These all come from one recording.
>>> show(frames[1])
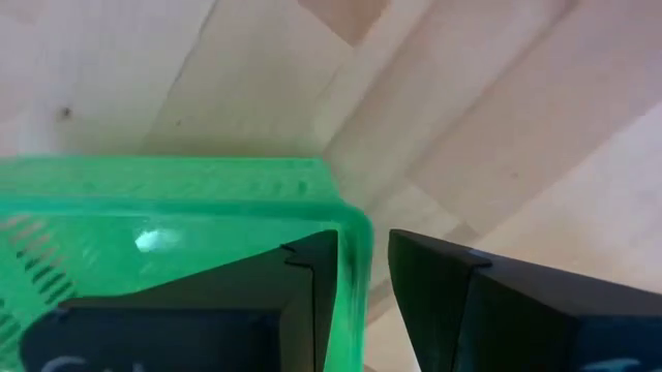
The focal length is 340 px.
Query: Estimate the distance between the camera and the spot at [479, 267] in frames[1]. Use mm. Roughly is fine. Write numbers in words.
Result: sixty-two millimetres
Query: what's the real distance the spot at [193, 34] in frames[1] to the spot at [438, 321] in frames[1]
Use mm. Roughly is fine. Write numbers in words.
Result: one hundred thirty-three millimetres
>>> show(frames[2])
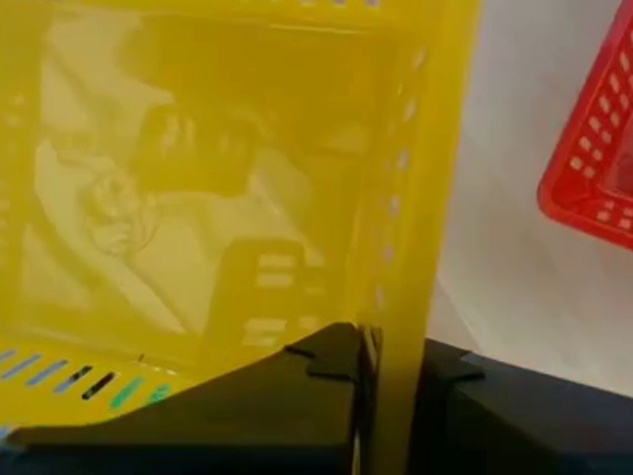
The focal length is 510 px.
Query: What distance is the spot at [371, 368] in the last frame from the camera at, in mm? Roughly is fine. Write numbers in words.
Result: eighty-six millimetres
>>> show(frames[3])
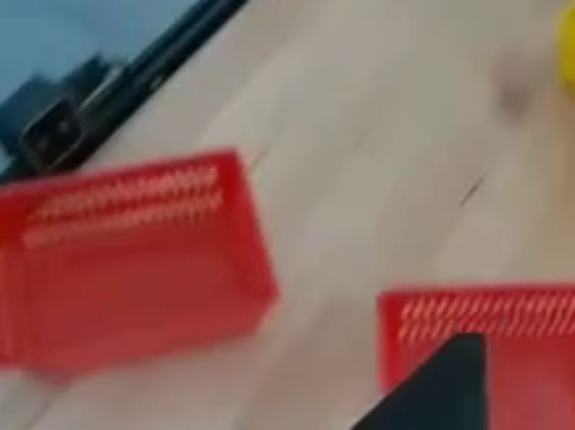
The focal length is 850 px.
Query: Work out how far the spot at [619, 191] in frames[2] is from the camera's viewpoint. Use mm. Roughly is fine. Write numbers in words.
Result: two hundred fifteen millimetres
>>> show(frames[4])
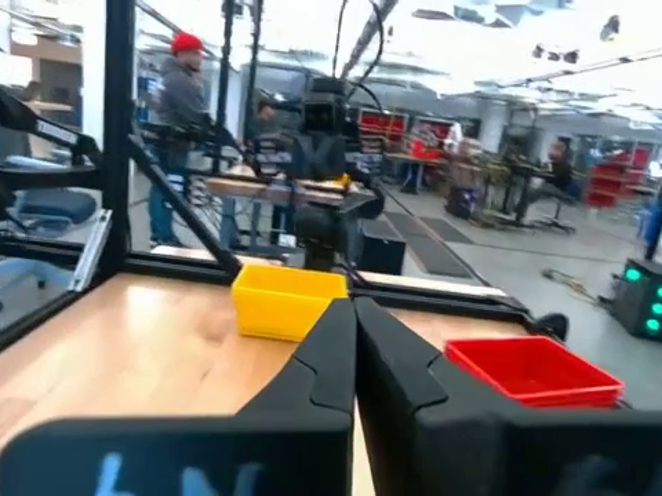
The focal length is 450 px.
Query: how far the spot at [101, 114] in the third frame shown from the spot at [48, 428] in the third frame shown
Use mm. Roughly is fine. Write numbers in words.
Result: two hundred twenty-two millimetres
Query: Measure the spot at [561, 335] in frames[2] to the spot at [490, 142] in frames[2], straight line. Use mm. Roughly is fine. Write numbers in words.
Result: ninety-four millimetres
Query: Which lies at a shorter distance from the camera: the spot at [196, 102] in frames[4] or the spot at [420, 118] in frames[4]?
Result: the spot at [196, 102] in frames[4]
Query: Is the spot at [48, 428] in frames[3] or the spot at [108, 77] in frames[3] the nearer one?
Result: the spot at [48, 428] in frames[3]
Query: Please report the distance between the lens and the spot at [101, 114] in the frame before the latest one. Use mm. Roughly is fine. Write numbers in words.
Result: six hundred thirty-eight millimetres
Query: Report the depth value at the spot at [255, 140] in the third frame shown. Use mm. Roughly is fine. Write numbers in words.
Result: six hundred thirty-nine millimetres
